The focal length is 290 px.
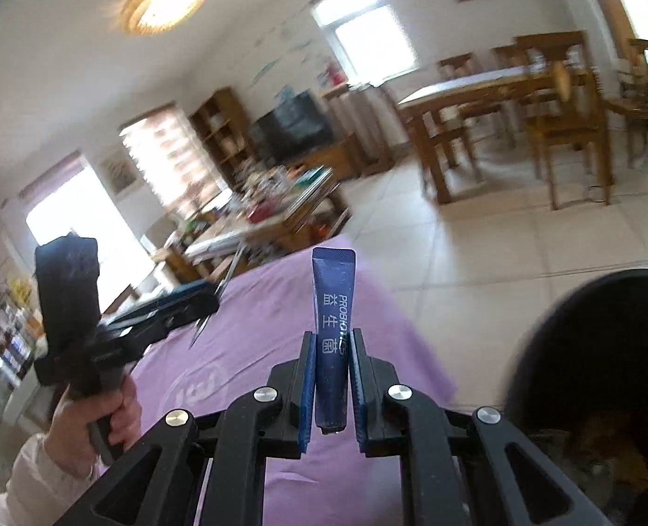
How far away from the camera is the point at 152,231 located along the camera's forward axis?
3565mm

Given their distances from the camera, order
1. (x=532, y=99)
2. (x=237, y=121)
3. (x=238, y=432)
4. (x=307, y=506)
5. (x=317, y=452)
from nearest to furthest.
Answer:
(x=238, y=432) → (x=307, y=506) → (x=317, y=452) → (x=532, y=99) → (x=237, y=121)

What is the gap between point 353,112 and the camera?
307.4cm

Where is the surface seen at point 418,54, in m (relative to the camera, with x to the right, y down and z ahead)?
(1.039, -2.360, 2.499)

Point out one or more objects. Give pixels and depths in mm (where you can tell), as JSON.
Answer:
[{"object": "black bin", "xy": [619, 378]}, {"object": "blue sachet", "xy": [334, 327], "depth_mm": 128}]

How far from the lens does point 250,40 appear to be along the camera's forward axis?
312.8 cm

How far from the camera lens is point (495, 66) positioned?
216.4 centimetres

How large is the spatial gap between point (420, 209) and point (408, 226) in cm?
23.2

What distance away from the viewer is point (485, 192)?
1.830m

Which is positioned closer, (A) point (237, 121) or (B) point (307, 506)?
(B) point (307, 506)

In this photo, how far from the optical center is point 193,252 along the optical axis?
110.96 inches

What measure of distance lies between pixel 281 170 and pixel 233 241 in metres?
0.711

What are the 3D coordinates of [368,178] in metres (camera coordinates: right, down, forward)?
(0.515, -0.985, 3.254)

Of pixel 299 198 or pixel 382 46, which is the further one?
pixel 382 46

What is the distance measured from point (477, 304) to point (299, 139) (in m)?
3.245

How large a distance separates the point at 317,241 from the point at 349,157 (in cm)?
156.9

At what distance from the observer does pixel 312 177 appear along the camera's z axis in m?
2.311

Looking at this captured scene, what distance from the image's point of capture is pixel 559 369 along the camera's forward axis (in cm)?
18.5
